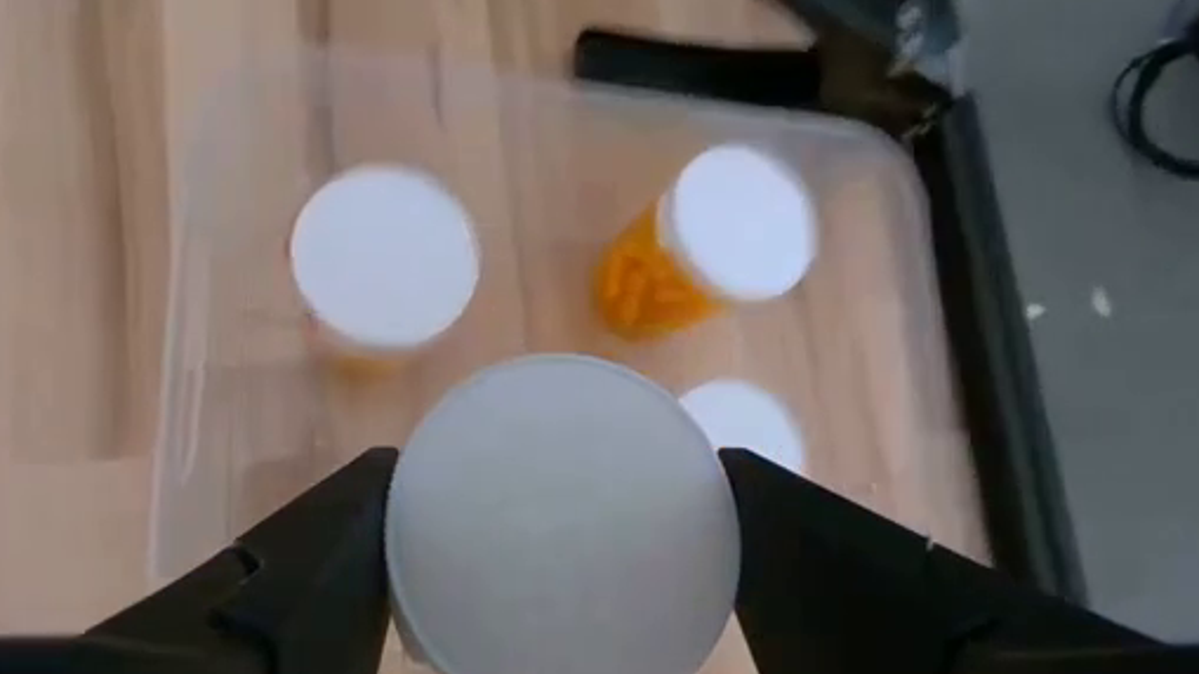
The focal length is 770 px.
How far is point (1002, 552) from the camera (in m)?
0.294
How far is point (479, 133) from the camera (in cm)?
27.6
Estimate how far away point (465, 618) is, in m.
0.089
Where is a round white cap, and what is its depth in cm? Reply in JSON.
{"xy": [738, 225], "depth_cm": 21.4}
